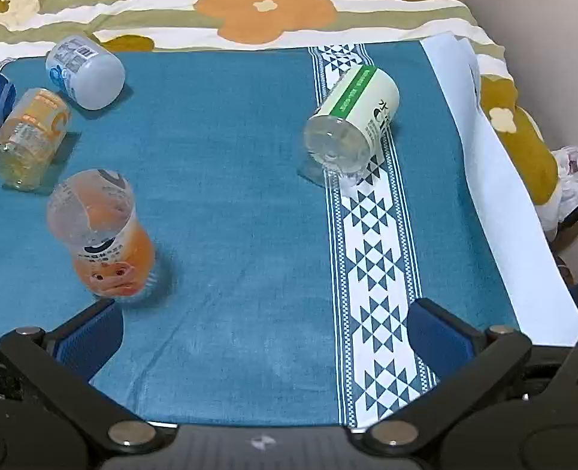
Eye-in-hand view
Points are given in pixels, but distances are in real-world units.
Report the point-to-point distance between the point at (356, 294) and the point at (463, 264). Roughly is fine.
approximately 9 centimetres
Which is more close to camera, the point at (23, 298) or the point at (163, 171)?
the point at (23, 298)
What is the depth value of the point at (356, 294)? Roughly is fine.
approximately 33 centimetres
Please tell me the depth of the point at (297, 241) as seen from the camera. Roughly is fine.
approximately 35 centimetres
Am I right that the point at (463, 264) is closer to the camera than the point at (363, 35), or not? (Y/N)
Y
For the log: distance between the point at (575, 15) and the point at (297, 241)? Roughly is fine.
approximately 80 centimetres
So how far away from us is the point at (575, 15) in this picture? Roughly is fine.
approximately 68 centimetres
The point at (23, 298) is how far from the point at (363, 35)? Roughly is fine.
approximately 73 centimetres
